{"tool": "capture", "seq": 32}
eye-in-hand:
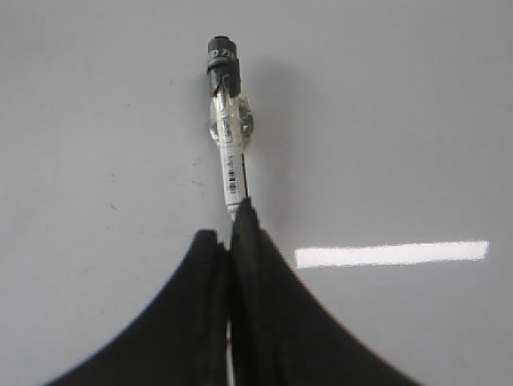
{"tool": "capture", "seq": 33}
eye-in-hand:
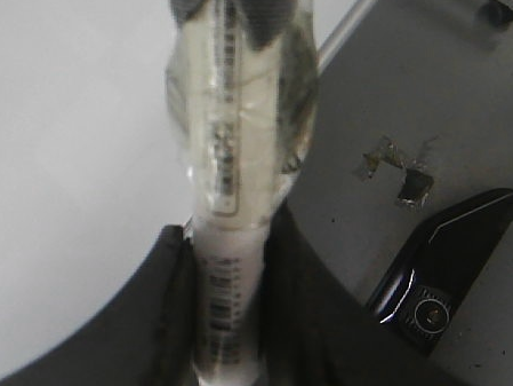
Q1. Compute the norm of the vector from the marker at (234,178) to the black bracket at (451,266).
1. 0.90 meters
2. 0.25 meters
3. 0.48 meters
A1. 1. 0.90 meters

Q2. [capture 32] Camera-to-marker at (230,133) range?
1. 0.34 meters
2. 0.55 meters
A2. 1. 0.34 meters

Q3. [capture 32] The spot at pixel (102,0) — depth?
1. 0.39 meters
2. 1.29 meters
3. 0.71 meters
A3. 1. 0.39 meters

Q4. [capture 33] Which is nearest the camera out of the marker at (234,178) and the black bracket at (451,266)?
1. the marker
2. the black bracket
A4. 1. the marker

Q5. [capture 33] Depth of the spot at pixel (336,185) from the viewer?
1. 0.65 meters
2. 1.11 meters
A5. 2. 1.11 meters

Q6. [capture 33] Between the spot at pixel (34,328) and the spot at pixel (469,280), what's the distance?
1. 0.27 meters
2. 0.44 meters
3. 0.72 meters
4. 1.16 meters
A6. 3. 0.72 meters

